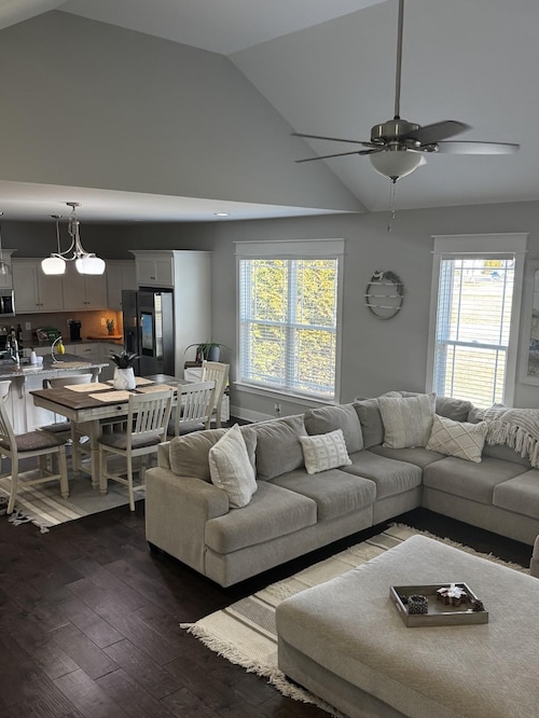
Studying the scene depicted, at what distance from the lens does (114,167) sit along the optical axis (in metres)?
4.50

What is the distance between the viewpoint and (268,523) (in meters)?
4.00

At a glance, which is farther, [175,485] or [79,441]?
[79,441]

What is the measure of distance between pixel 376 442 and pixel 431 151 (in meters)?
3.17

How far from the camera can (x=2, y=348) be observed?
867cm

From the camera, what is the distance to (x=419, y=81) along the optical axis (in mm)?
4371

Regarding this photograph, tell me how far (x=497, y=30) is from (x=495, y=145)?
1.28 metres

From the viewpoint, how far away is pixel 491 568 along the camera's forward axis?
3.35 metres

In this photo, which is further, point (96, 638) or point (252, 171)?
point (252, 171)

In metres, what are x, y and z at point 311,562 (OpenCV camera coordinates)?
(0.29, 1.43, 4.37)

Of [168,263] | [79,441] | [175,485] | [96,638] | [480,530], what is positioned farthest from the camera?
[168,263]

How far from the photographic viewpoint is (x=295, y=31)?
4487 mm

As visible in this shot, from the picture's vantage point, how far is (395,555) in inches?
138

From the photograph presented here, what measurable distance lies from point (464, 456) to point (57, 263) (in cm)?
424

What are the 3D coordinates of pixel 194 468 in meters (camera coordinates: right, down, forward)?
(-0.51, 0.75, 4.27)

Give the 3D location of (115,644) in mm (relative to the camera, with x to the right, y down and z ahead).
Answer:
(-852, 1582, 3457)

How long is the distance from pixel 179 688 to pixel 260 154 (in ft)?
13.6

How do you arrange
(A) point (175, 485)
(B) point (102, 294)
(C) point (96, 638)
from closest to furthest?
(C) point (96, 638) → (A) point (175, 485) → (B) point (102, 294)

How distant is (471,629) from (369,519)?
1.94 m

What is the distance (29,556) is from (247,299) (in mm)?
4593

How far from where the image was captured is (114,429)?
6.09 meters

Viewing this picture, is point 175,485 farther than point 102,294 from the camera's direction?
No

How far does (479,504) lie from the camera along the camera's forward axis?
15.6ft
